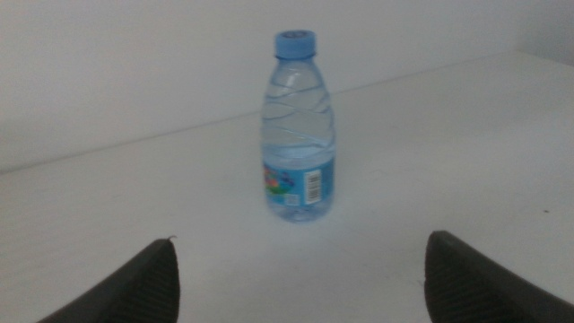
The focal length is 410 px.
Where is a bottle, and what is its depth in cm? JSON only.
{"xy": [299, 135], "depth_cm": 32.1}
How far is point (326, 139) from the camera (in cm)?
33.1
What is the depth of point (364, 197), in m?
0.408
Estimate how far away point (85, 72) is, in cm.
47.6
